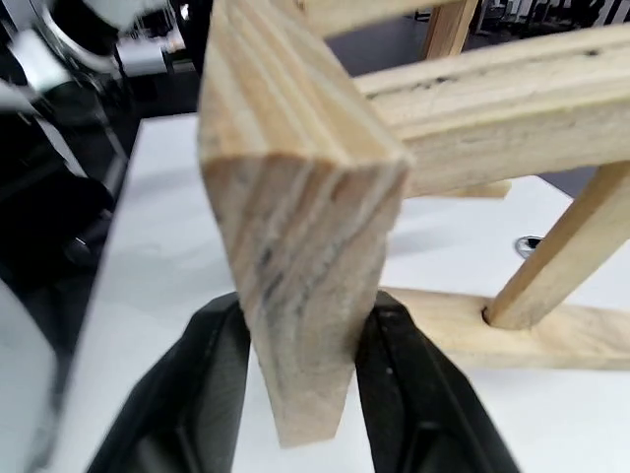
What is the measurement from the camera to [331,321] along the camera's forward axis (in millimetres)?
69

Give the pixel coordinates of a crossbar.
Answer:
(465, 321)

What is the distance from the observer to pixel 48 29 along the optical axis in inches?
9.64

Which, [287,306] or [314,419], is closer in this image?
[287,306]

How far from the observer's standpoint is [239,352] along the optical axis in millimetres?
79

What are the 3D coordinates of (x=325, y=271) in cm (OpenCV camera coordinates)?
(0.3, 0.2, 6.0)

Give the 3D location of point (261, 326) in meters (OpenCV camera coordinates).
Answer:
(-0.011, 0.015, 0.067)

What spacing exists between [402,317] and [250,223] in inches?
1.67

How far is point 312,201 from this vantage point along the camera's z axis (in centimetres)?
5.2

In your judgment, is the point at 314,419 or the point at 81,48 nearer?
the point at 314,419

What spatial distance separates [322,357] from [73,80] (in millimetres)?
351

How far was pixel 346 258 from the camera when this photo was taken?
5.9 centimetres

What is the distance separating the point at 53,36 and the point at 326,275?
351 millimetres

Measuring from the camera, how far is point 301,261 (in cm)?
5.9

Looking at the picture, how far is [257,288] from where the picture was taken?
0.061m

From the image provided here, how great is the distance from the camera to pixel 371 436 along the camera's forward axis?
72 millimetres

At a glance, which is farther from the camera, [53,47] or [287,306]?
[53,47]

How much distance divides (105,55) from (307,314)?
1.156 feet
